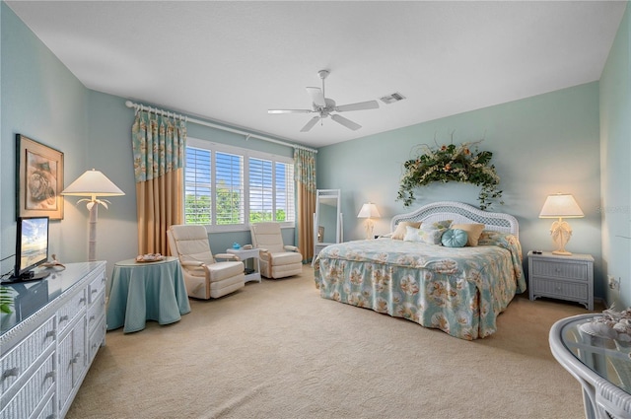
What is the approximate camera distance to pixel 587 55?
9.60 ft

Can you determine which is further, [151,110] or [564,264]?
[151,110]

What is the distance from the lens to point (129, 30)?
7.98 feet

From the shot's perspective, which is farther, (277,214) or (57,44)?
(277,214)

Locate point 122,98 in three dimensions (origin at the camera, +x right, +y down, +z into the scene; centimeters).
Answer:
(-269, -155, 386)

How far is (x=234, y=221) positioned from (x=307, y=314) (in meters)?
2.62

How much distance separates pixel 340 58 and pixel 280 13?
849 millimetres

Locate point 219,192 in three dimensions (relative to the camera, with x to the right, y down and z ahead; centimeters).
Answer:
(-174, -30, 501)

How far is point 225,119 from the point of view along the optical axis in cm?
486

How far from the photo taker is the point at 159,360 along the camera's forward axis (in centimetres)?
226

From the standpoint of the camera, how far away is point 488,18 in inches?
91.1

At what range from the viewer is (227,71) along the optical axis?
3152 mm

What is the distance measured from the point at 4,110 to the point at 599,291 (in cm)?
630

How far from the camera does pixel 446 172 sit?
4613 millimetres

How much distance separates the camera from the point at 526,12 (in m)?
2.26

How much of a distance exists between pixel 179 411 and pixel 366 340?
5.20 feet

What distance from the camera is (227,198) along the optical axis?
512cm

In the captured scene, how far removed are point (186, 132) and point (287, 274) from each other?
115 inches

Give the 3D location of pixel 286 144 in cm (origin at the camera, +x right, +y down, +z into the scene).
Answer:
(-64, -142, 604)

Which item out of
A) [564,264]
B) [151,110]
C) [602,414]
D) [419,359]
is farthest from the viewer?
[151,110]

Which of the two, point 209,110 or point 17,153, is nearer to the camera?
point 17,153

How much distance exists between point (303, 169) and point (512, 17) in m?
4.60

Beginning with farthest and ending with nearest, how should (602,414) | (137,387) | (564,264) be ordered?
(564,264) > (137,387) > (602,414)
